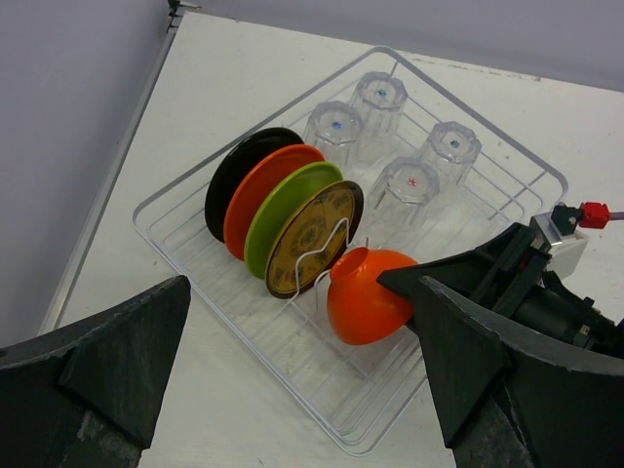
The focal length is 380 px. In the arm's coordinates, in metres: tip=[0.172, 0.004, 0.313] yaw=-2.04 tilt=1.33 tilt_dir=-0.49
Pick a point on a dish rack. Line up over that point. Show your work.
Dish rack: at (190, 249)
Where the gripper would land: (275, 388)
Offset right in the picture ~ -0.113 m
Offset up in the picture ~ 0.161 m
Picture right, in the arm's axes = (cos(yaw), sin(yaw)) = (cos(-2.04), sin(-2.04)) = (-0.452, -0.892)
Picture up, in the arm's axes = (-sin(yaw), cos(yaw)) = (0.892, -0.452)
Move = offset right * picture right + offset up * picture up = -0.113 * (-0.452, -0.892) + 0.161 * (0.892, -0.452) = (0.195, 0.028) m
Goal = tip + move = (0.172, 0.004) + (0.195, 0.028) = (0.367, 0.032) m
Distance to move = sqrt(0.195**2 + 0.028**2) = 0.197 m
Lined up to begin with (within 0.02 m)? 0.197 >= 0.02, so no
